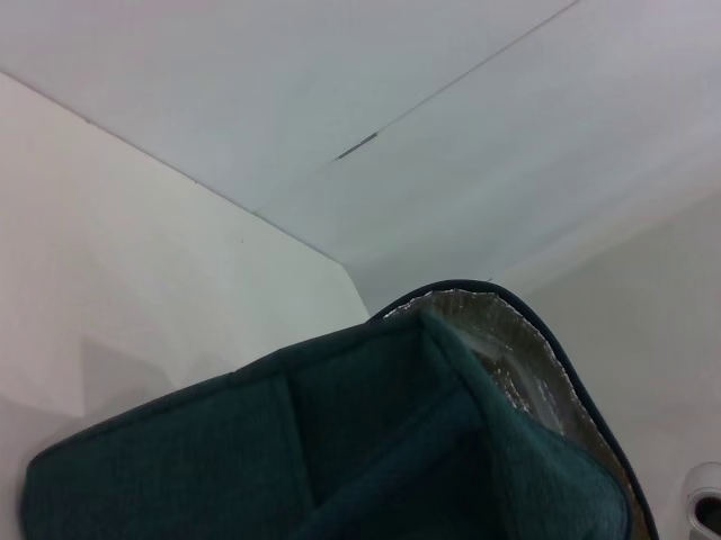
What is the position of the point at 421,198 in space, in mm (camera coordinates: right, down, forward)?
(80, -88, 802)

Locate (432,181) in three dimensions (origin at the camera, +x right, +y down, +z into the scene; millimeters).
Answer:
(88, -103, 770)

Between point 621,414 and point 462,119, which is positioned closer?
point 462,119

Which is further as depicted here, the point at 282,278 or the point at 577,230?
the point at 577,230

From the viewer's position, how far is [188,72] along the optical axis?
45.9 centimetres

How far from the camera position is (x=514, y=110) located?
2.269ft

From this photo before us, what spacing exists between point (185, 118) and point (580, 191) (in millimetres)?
680

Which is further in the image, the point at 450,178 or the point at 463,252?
the point at 463,252

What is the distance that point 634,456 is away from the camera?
137.5 centimetres

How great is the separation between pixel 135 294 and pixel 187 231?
0.12 m

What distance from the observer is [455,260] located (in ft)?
3.51

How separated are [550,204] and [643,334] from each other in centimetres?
54.6

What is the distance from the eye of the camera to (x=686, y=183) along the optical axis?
1201 millimetres

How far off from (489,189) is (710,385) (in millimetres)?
788

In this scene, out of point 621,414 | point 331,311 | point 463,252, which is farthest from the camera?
point 621,414

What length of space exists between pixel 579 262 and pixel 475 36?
97.6 cm

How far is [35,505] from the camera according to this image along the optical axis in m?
0.25

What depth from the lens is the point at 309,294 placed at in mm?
718

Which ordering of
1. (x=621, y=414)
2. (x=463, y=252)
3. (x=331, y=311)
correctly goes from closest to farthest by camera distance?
(x=331, y=311)
(x=463, y=252)
(x=621, y=414)

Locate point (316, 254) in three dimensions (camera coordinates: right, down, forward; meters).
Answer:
(-0.045, -0.022, 0.824)

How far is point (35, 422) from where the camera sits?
281mm

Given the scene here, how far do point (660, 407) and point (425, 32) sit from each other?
1110mm

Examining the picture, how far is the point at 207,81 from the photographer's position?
0.47m
